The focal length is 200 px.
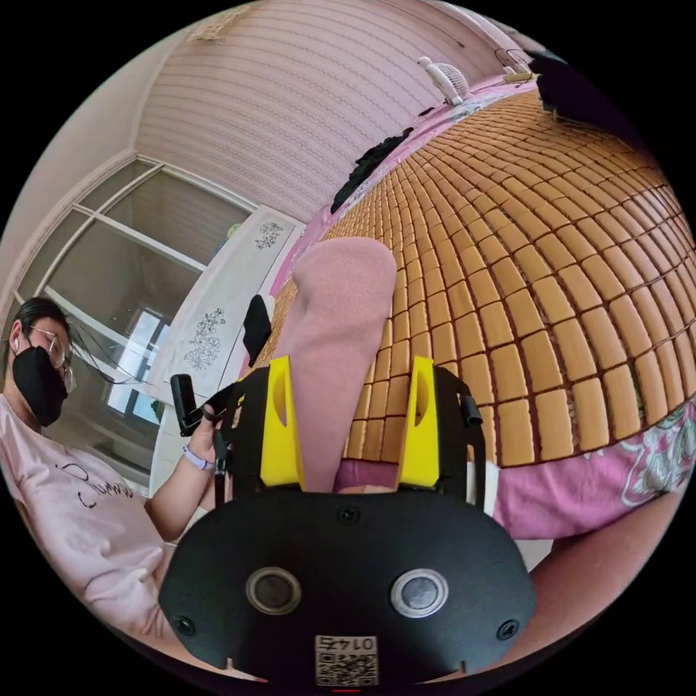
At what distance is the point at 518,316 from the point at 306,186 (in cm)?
233.4

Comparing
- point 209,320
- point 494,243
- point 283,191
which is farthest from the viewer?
point 283,191

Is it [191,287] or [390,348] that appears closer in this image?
[390,348]

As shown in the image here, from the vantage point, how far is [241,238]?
1.574m

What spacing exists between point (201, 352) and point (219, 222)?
152.6cm

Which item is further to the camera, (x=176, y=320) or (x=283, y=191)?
(x=283, y=191)

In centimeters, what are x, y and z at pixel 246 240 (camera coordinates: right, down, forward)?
(-96.9, -106.8, 158.9)

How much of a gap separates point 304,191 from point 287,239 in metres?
0.573

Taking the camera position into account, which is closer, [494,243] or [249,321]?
[494,243]

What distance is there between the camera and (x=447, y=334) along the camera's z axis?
190mm

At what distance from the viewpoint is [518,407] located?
11.3 centimetres

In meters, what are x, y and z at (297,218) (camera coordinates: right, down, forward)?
(-0.591, -1.552, 1.981)

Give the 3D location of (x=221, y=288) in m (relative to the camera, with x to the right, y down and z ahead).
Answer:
(-1.012, -0.522, 1.373)

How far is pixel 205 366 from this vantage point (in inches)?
46.56

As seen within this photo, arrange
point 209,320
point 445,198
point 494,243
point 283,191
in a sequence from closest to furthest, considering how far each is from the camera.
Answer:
point 494,243 → point 445,198 → point 209,320 → point 283,191

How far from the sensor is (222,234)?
1663mm

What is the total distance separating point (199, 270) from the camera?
1.364m

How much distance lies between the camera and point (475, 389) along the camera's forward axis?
0.147m

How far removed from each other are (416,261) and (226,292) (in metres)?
1.582

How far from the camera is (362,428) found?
0.218 meters

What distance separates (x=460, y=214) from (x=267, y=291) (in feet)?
5.366

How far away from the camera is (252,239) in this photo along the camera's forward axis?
1628 millimetres

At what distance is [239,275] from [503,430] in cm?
185.4
